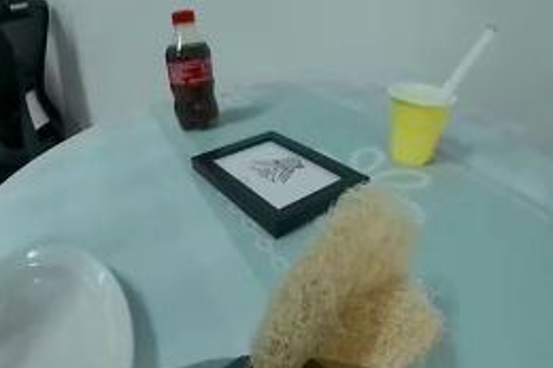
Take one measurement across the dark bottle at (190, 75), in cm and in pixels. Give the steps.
Physical size ≈ 15.8 cm
Edges: (181, 11), (198, 129)
Size in the image = √((198 - 181)² + (129 - 11)²) = 119 px
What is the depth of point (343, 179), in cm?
29.5
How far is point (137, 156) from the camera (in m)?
0.387
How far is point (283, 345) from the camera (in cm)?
9.6
